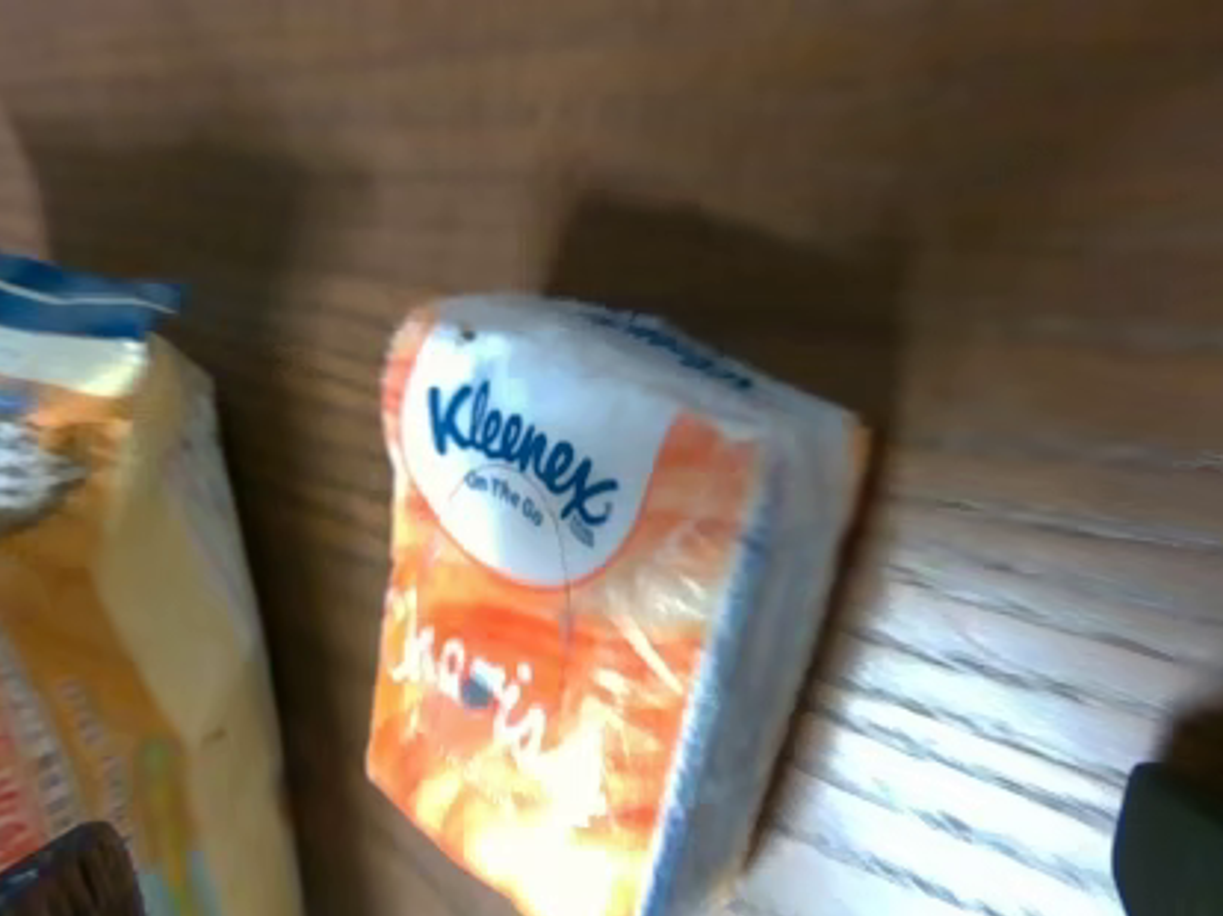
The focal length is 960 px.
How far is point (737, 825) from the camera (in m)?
0.12
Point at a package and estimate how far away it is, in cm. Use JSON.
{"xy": [627, 483], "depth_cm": 10.4}
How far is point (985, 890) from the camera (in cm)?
11.5
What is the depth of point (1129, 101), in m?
0.09
